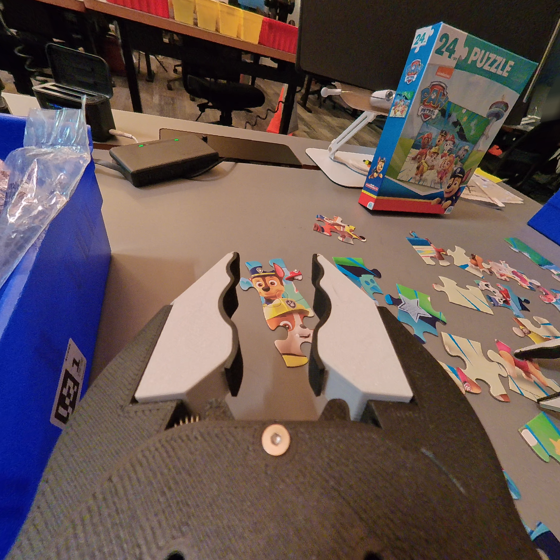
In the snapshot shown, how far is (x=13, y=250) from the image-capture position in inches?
3.04

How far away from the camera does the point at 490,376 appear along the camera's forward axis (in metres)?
0.219

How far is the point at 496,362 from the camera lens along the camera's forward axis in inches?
9.17

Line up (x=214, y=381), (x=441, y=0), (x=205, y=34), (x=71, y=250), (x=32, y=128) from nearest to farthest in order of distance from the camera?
(x=214, y=381)
(x=32, y=128)
(x=71, y=250)
(x=441, y=0)
(x=205, y=34)

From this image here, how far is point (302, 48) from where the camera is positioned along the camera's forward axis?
0.279m

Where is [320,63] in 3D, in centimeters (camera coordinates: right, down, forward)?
(5.0, -26.9, 29.1)

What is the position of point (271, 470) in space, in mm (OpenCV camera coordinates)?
(-2, 37, 46)

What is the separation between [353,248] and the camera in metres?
0.311

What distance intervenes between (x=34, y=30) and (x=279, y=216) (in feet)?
5.218

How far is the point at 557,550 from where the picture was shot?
0.143 metres

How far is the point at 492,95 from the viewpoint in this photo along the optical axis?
32.4 cm

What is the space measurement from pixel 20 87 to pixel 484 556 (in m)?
2.124

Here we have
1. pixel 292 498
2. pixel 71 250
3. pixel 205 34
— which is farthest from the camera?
pixel 205 34

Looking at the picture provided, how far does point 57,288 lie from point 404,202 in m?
0.437

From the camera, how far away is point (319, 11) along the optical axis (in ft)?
0.887

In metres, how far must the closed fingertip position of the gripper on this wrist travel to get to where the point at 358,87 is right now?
0.323

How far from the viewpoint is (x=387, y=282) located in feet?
0.917

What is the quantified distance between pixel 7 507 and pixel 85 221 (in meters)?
0.136

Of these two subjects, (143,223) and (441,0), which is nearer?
(143,223)

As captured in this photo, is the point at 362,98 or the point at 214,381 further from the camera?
the point at 362,98

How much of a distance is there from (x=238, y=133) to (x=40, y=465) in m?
0.563

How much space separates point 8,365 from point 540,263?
2.049ft

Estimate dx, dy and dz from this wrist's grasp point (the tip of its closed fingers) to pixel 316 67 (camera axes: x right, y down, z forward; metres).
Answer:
(0.045, -0.249, 0.139)

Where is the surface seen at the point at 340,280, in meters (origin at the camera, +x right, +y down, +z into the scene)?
(0.028, 0.000, 0.109)

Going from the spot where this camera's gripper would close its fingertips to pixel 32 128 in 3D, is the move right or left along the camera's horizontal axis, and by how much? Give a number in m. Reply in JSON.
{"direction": "left", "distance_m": 0.106}

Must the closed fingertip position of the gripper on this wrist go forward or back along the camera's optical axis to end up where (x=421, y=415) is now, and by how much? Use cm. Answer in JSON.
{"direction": "back", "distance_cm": 9.4}

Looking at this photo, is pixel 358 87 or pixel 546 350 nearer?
pixel 546 350
